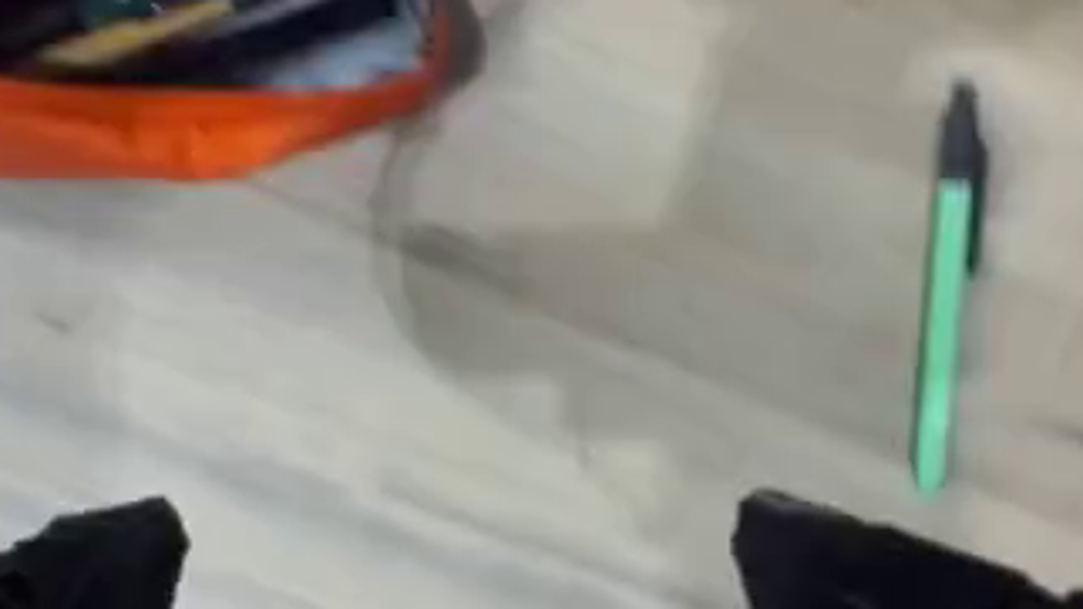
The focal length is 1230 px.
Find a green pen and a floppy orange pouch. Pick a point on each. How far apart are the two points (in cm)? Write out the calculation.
Green pen: at (960, 156), depth ≈ 40.5 cm
Floppy orange pouch: at (92, 18), depth ≈ 38.7 cm
Offset across the image ≈ 28.3 cm
Depth offset = 40.5 - 38.7 = 1.8 cm
Total distance = √(offset across the image² + depth offset²) = √(28.3² + 1.8²) = 28.4 cm
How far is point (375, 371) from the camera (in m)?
0.46
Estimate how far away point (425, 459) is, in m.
0.47
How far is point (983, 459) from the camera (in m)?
0.45
